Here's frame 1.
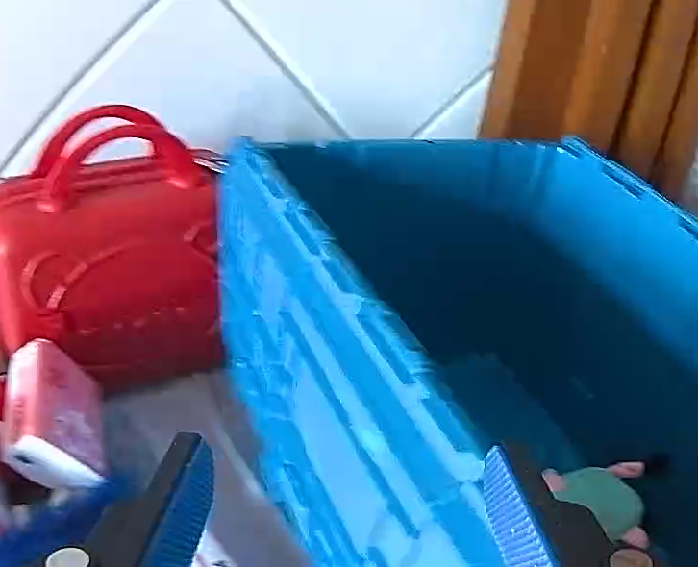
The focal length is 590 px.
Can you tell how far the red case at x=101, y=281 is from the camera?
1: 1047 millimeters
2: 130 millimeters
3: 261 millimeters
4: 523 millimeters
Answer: 4
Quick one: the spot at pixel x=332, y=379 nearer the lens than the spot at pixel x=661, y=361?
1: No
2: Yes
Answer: 2
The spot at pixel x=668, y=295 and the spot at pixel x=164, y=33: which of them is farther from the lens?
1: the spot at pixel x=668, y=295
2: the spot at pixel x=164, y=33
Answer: 2
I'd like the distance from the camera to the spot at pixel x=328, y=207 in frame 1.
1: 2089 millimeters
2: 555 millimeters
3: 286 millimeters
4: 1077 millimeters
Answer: 2
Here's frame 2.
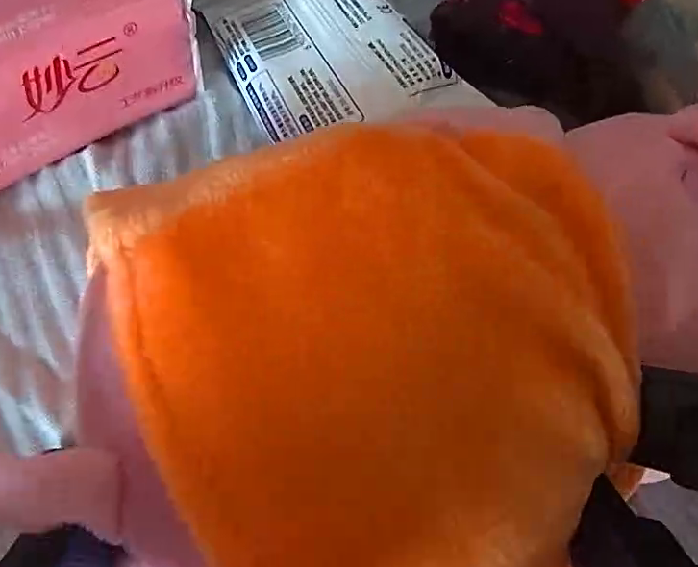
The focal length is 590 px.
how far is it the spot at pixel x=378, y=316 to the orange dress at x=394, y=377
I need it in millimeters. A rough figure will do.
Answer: 8 millimeters
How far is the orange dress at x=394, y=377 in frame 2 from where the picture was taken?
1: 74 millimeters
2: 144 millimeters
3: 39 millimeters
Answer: 1
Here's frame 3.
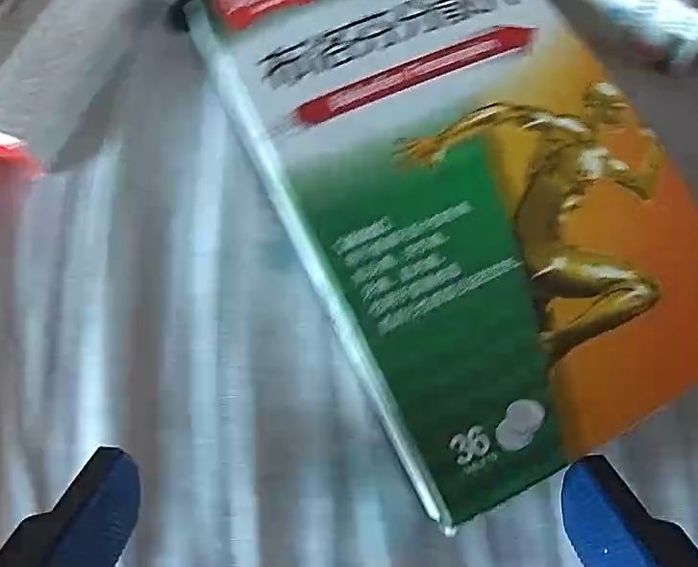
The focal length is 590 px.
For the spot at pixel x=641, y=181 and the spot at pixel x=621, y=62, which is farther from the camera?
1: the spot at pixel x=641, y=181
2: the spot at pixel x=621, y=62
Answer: 2
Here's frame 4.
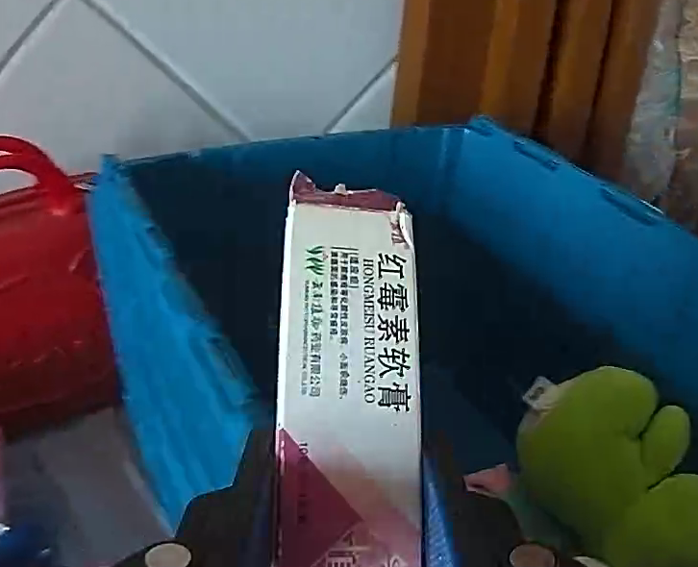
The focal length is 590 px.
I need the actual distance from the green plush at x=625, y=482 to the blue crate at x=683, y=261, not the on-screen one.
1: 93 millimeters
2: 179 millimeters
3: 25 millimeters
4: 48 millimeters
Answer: 2
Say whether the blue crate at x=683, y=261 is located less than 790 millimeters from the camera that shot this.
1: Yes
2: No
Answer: 1
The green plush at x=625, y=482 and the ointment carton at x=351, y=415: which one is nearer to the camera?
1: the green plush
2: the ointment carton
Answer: 2
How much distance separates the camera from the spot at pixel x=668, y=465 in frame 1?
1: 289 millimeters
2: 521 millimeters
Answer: 2
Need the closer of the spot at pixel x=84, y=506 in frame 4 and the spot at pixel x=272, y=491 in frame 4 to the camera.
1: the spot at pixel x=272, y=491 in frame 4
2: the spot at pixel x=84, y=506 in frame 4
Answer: 1
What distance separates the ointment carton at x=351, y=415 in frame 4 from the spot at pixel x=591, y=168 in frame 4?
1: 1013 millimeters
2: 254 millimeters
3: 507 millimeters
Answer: 1
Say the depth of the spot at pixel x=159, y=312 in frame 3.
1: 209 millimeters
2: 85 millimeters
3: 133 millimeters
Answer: 3
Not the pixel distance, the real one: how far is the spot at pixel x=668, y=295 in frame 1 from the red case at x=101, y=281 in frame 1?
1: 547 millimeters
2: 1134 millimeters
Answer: 1
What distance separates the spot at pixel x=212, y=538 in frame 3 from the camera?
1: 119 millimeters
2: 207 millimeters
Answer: 1
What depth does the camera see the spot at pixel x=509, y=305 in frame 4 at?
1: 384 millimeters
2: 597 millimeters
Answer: 2
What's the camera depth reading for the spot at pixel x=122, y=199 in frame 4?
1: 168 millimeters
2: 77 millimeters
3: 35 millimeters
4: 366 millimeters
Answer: 4
